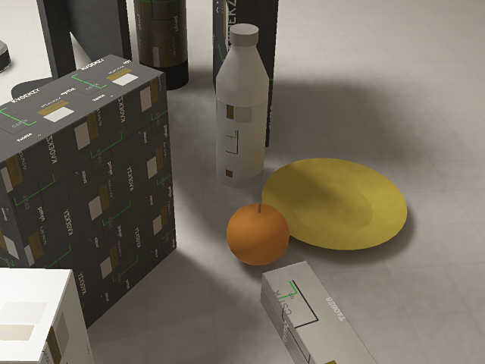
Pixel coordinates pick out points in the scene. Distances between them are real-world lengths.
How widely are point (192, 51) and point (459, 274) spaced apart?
1.988 ft

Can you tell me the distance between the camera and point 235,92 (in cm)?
56.7

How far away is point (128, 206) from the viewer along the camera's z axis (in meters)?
0.463

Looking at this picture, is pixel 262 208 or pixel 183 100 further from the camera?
pixel 183 100

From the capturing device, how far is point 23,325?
284 mm

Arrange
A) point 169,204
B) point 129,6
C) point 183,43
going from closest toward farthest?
point 169,204 → point 183,43 → point 129,6

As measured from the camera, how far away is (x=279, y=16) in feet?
3.620

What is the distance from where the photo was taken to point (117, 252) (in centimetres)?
47.4

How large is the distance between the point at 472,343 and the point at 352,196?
8.45 inches

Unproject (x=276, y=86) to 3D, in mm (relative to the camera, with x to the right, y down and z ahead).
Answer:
(55, -153, 858)

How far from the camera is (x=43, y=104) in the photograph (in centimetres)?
39.3

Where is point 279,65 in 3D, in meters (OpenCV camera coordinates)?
(0.063, -0.199, 0.918)

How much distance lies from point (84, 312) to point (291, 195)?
0.271 metres

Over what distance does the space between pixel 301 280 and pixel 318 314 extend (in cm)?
3.8

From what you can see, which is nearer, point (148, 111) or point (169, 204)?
point (148, 111)

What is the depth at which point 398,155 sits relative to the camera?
71.1 cm

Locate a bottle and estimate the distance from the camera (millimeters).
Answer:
(241, 111), 580 millimeters

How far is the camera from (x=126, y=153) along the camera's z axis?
1.426ft

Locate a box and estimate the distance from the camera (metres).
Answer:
(89,180), 0.408 metres
